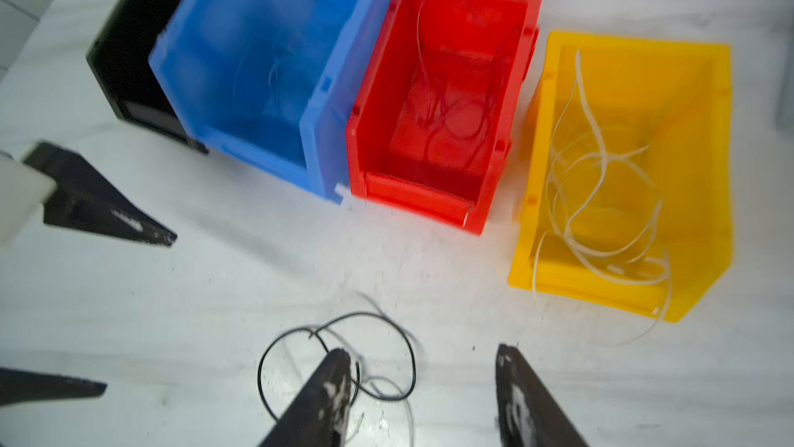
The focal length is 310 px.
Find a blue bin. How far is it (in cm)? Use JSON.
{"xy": [260, 57], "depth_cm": 31.8}
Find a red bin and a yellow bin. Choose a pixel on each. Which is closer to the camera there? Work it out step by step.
Red bin: at (430, 121), depth ≈ 31.4 cm
Yellow bin: at (658, 86), depth ≈ 24.7 cm
Depths: 24.7 < 31.4
Answer: yellow bin
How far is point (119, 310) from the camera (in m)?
0.32
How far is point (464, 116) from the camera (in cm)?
31.0
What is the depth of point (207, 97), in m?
0.28
